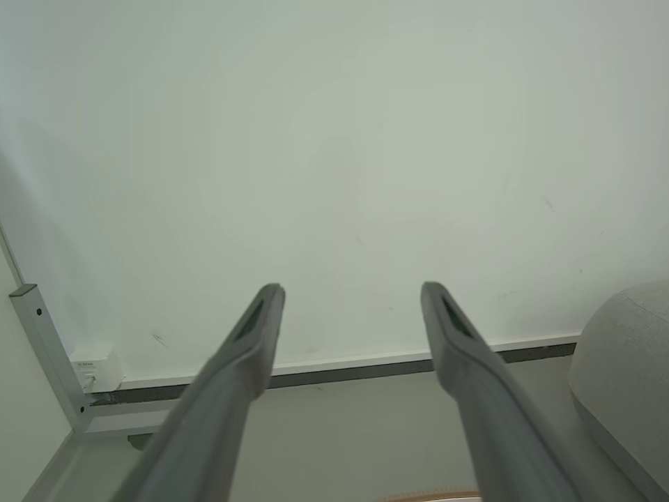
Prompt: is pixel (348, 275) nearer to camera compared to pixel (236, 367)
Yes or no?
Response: no

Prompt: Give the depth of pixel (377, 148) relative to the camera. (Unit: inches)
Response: around 26.4in

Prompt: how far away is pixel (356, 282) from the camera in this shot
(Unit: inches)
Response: around 30.1in

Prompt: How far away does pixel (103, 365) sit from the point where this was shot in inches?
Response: around 29.1in

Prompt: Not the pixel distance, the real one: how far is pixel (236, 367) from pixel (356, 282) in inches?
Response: around 27.4in

